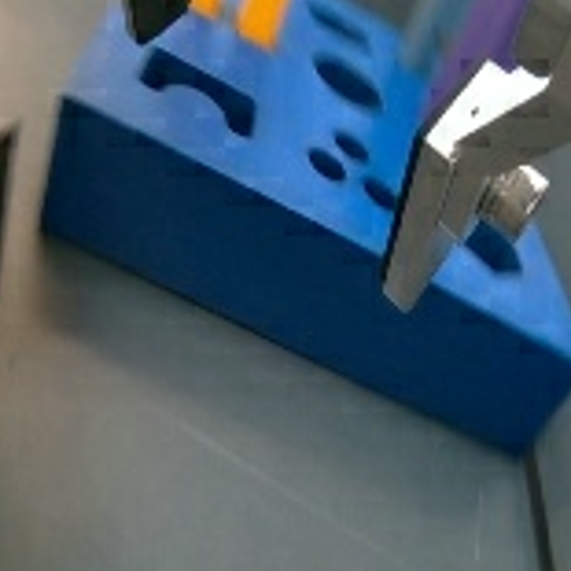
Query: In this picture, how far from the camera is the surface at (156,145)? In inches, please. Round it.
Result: 8 inches from the camera.
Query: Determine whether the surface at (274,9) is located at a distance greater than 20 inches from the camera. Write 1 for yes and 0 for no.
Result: 0
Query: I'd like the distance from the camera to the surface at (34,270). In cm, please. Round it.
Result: I'd say 21 centimeters.
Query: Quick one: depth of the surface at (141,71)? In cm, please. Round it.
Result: Somewhere near 24 centimeters.
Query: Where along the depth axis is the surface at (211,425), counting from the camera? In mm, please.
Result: It's about 211 millimeters away.
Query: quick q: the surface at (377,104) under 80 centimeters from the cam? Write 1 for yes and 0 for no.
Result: 1
